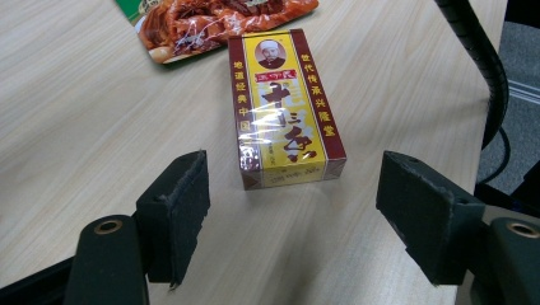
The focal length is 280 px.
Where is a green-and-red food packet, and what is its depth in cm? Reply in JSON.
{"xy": [210, 20], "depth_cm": 24.2}
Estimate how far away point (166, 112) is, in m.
0.200
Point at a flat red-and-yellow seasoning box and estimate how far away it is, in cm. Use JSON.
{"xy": [284, 107], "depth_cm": 17.0}
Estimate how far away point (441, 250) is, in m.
0.070
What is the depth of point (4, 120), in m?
0.198
